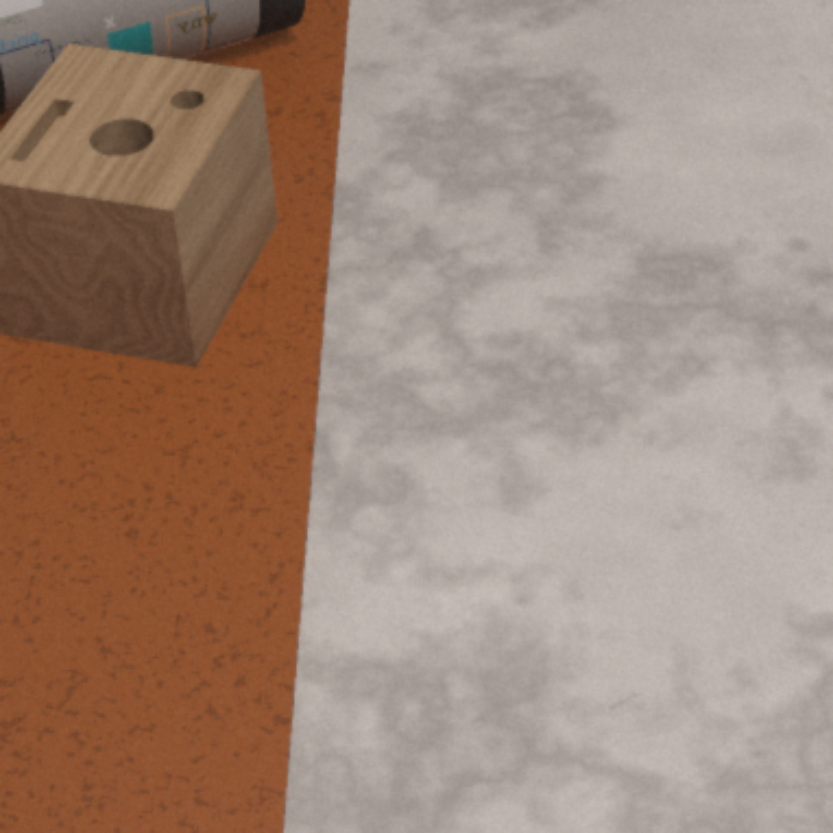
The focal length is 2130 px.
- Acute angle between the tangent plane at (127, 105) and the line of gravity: 90 degrees
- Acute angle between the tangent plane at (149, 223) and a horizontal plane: 90 degrees
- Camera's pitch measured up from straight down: 47 degrees
